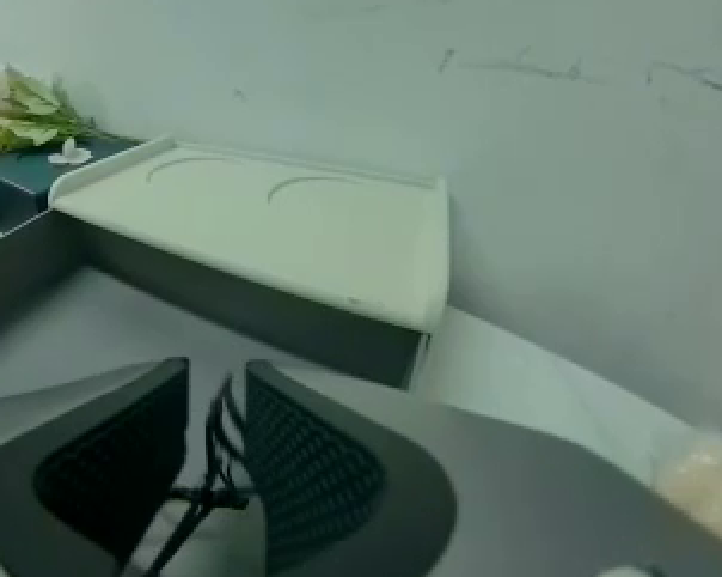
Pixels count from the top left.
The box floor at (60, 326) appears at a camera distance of 7.0 inches.
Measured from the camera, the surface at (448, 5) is 7.5 inches away.
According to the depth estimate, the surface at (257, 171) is 9.9 inches from the camera.
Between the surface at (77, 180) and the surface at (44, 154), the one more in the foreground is the surface at (77, 180).
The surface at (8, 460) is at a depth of 1.8 inches.
